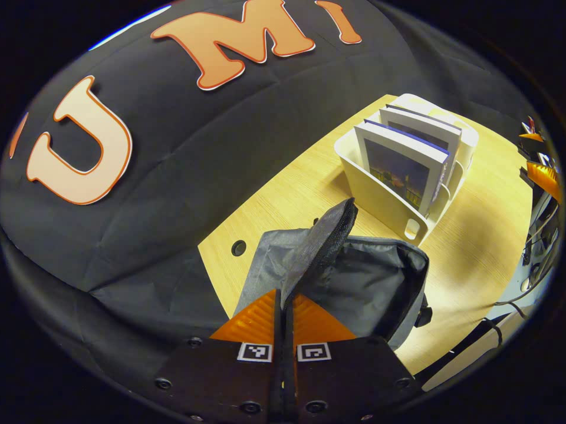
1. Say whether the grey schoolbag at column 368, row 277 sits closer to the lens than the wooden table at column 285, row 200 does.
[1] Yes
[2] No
[1]
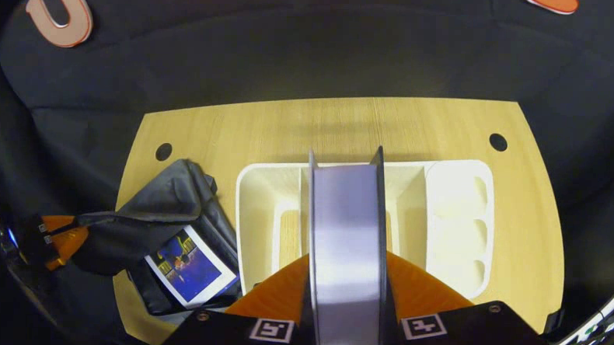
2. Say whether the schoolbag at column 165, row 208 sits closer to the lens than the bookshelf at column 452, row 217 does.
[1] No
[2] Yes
[1]
